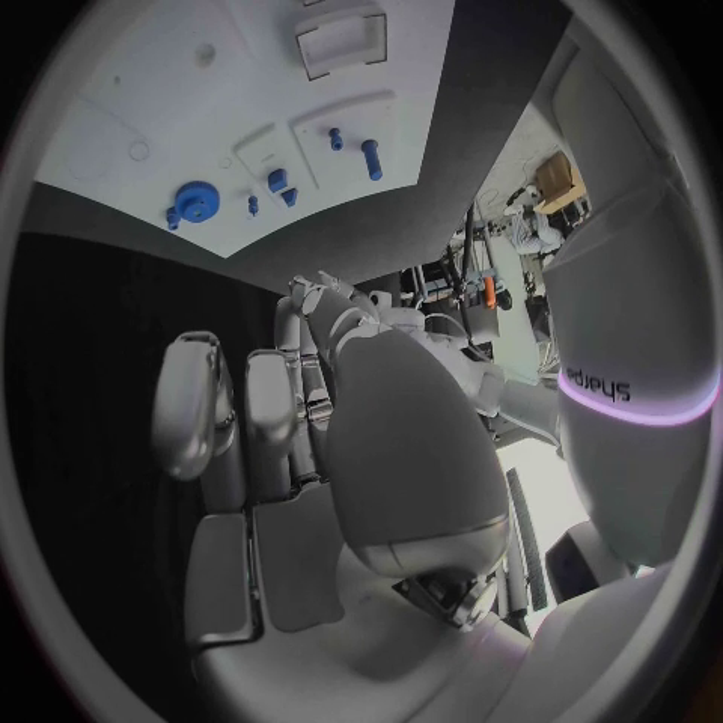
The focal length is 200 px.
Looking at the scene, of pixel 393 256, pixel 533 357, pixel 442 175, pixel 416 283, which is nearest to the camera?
pixel 442 175

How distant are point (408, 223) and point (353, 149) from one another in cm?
26.7

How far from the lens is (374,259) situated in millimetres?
594

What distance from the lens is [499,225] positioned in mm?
2101

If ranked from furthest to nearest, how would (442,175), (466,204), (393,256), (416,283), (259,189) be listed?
1. (416,283)
2. (393,256)
3. (466,204)
4. (442,175)
5. (259,189)

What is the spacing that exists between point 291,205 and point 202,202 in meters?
0.122

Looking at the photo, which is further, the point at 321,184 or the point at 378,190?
the point at 378,190

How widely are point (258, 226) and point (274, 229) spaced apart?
33 millimetres

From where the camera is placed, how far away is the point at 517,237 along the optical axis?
1.884 metres

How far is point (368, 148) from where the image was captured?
0.190 meters

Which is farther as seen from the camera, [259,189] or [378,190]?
[378,190]

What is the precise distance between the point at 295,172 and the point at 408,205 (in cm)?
24.4

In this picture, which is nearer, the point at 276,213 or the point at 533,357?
the point at 276,213

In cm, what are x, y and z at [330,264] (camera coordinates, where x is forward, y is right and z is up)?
(54.7, -7.4, 22.0)

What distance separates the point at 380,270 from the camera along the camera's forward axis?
696 millimetres

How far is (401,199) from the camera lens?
33.7 centimetres

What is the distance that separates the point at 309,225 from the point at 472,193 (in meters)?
0.345

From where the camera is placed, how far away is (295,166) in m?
0.203

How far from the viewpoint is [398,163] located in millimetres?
239

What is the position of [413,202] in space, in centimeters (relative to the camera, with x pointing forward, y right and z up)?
(35.1, 11.4, 25.6)

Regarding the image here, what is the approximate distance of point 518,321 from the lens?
2.537 meters

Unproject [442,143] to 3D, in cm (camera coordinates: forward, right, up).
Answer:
(21.3, 12.4, 25.2)

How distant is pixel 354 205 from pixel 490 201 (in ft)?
7.594
